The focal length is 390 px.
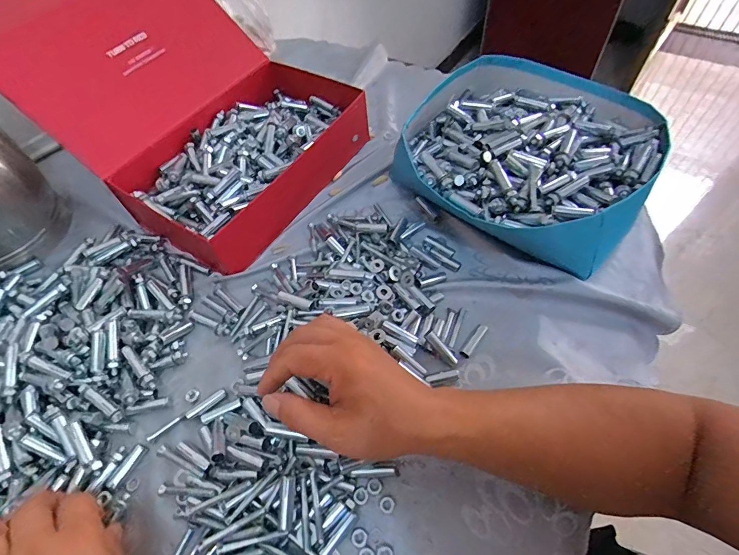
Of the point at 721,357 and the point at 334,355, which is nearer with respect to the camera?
the point at 334,355

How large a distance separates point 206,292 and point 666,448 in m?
0.456

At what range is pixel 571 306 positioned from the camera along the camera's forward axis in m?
0.421

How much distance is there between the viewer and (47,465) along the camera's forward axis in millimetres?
360

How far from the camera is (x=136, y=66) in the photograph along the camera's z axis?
0.499 m

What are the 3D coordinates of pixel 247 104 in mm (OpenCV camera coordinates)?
(-173, -244, 559)

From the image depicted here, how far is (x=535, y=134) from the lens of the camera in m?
0.459

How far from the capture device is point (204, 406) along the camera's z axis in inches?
15.00

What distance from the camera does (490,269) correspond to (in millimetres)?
460

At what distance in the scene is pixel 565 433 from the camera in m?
0.302

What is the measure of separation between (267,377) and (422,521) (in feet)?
0.588

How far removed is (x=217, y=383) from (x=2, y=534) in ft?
0.582

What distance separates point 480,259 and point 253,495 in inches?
13.26

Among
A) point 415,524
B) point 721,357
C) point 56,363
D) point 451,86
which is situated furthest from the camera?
point 721,357

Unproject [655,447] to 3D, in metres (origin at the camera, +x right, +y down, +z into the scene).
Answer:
(0.217, 0.129, 0.299)

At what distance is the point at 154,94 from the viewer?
0.508m

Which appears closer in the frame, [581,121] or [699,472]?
[699,472]

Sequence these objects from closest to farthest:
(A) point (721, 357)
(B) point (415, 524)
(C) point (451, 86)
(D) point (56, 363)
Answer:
1. (B) point (415, 524)
2. (D) point (56, 363)
3. (C) point (451, 86)
4. (A) point (721, 357)

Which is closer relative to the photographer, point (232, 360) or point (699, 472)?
point (699, 472)

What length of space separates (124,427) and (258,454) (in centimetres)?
14.1

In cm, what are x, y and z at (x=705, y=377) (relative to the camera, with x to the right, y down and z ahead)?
(94.5, 28.2, 111.0)

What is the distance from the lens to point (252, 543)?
314mm

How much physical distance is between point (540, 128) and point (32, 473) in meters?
0.633
